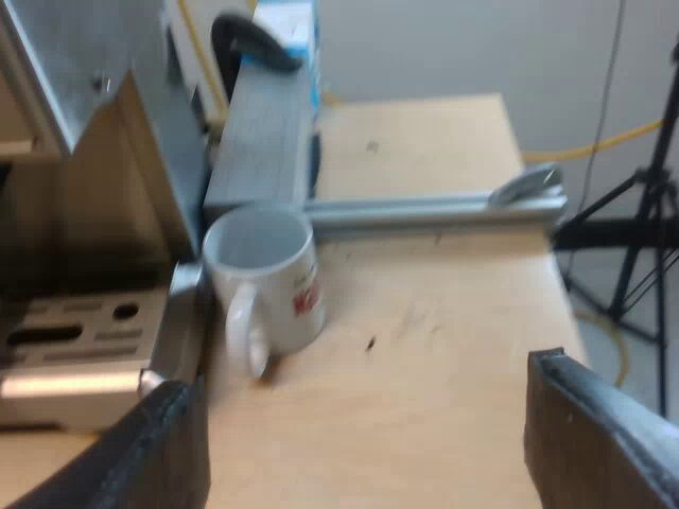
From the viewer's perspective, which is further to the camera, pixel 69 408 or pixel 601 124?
pixel 601 124

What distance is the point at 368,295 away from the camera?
0.555 meters

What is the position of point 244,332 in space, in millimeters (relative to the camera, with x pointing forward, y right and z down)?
(441, -71, 45)

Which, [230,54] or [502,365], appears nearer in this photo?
[502,365]

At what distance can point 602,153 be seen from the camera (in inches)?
56.23

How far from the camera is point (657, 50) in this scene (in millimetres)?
1261

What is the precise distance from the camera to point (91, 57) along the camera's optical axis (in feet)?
1.208

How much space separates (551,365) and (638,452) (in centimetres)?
2.8

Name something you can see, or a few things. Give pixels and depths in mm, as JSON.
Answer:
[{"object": "white mug", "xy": [278, 270], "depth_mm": 453}]

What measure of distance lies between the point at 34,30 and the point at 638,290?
142.2 cm

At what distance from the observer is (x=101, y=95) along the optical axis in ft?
1.232

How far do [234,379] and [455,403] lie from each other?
0.168 m

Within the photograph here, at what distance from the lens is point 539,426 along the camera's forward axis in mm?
108

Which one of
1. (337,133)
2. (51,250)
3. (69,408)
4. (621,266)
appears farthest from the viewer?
(621,266)

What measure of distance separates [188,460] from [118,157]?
0.398m

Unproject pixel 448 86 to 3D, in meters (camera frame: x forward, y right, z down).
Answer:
(1.335, 0.203, -0.371)

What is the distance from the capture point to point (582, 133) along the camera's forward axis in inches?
54.84

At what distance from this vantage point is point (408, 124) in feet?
2.495
